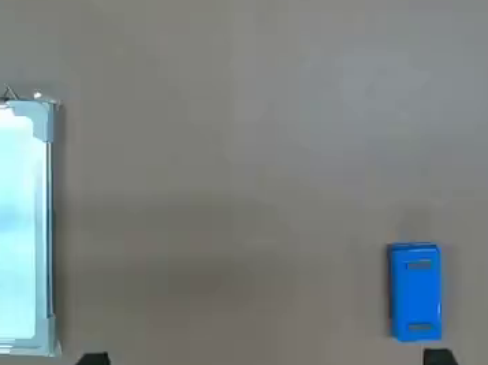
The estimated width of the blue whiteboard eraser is 2.2 inches.
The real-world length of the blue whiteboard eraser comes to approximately 4.4 inches.
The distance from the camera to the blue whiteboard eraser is 23.5 inches.
